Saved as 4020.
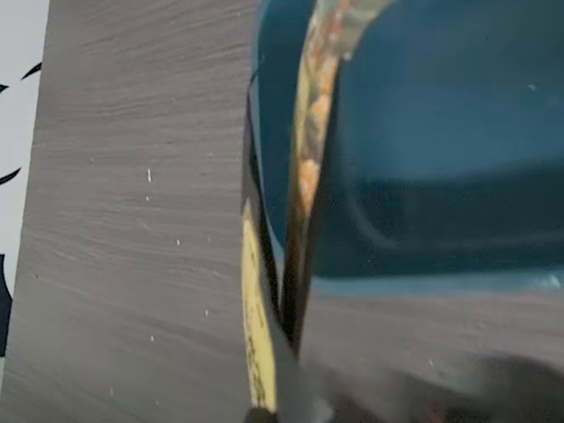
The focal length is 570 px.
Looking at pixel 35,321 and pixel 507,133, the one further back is pixel 35,321.
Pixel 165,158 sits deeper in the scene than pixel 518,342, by 208 mm.
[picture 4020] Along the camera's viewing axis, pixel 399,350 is 310 mm out.
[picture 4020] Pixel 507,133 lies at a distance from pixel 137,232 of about 327 mm.
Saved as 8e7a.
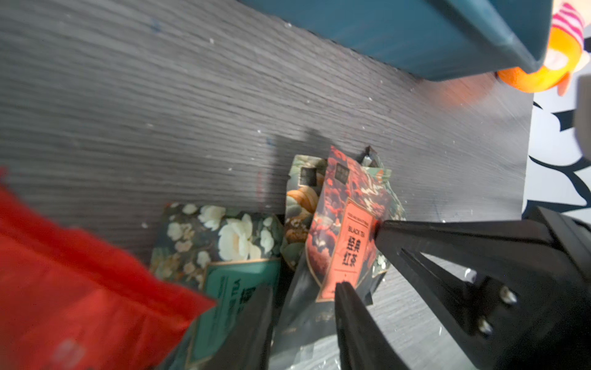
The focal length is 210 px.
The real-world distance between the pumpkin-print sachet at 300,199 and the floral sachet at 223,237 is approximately 38 mm.
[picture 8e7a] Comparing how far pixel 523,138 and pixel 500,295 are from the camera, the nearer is pixel 500,295.
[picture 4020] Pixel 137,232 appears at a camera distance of 496 mm.
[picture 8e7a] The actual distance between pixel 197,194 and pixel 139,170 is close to 20 mm.
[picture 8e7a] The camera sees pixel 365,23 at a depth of 91 mm.
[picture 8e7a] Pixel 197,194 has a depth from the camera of 82 mm.
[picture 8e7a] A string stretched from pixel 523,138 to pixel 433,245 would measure 495 mm.
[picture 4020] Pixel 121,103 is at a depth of 533 mm.
